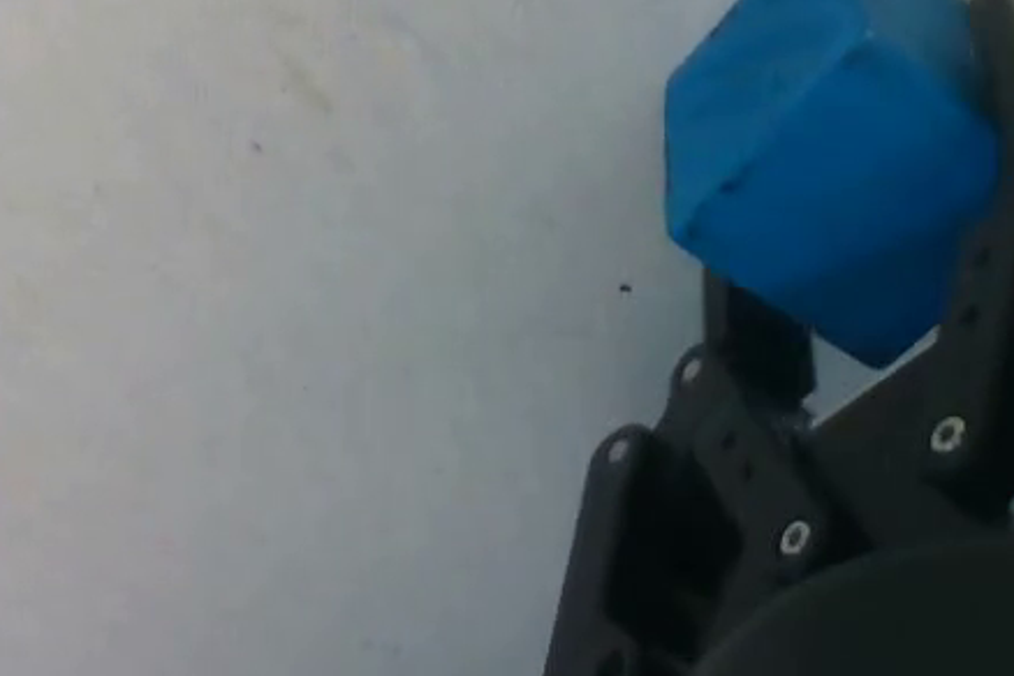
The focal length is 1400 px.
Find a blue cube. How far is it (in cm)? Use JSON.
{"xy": [829, 137], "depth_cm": 22.0}
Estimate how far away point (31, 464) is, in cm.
32.7
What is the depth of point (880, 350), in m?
0.249
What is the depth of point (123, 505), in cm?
33.8
